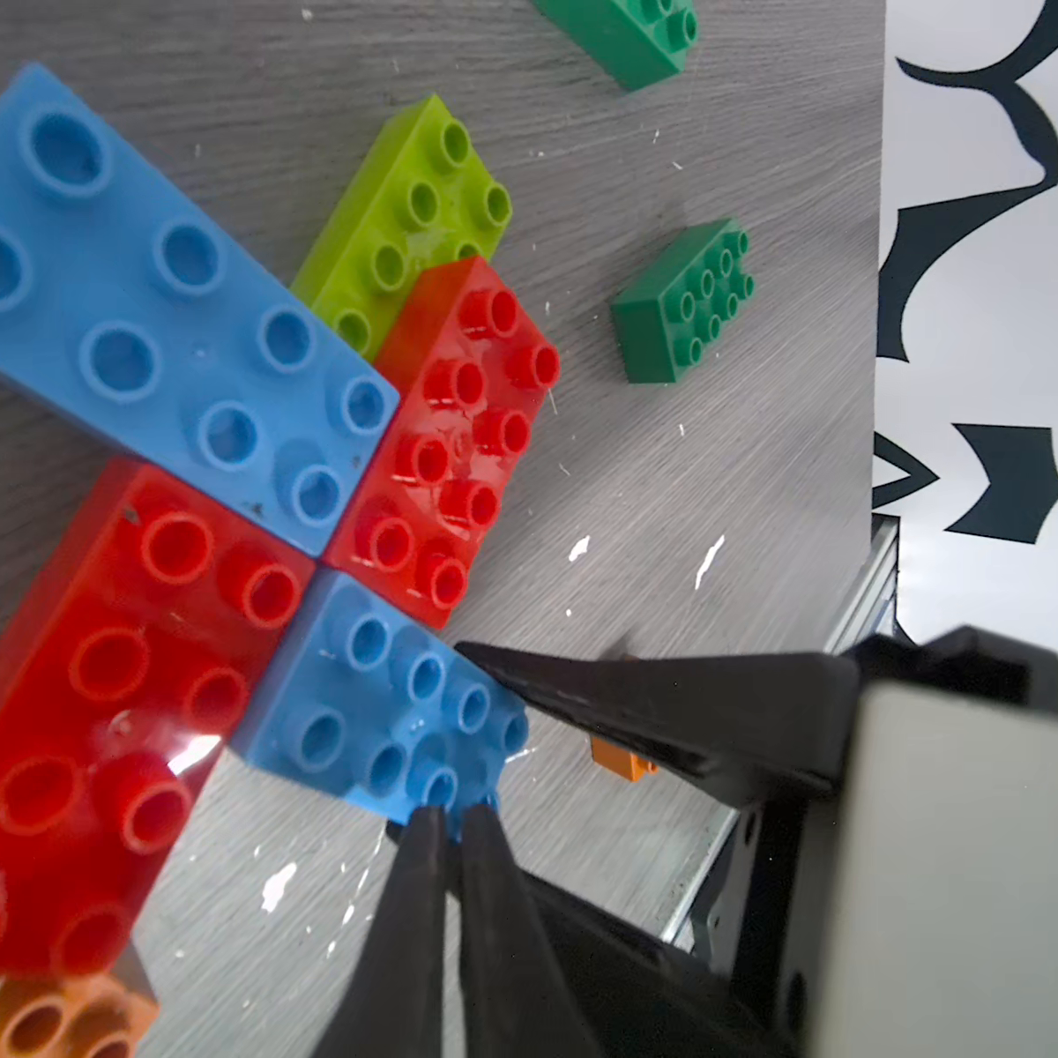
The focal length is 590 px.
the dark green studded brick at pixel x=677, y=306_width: 3.7 cm
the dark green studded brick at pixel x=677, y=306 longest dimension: 7.0 cm
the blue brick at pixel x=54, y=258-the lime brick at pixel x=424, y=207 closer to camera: The blue brick
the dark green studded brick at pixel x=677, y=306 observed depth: 20.4 cm
